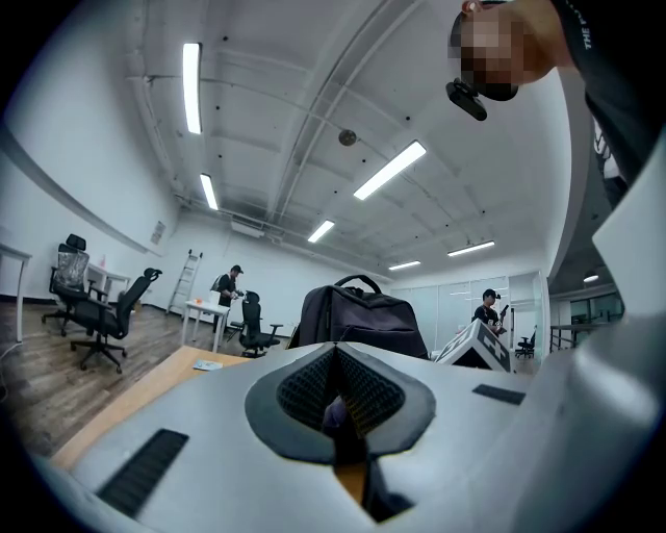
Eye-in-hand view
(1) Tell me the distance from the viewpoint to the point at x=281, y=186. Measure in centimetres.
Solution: 313.6 cm.
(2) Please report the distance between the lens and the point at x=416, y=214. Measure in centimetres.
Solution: 374.6 cm.
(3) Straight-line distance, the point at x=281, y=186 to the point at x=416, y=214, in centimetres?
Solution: 338.6 cm.
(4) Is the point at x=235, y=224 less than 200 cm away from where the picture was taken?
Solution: No.
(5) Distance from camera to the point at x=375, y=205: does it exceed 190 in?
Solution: No.
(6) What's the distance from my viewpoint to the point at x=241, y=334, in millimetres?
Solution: 2075 mm.
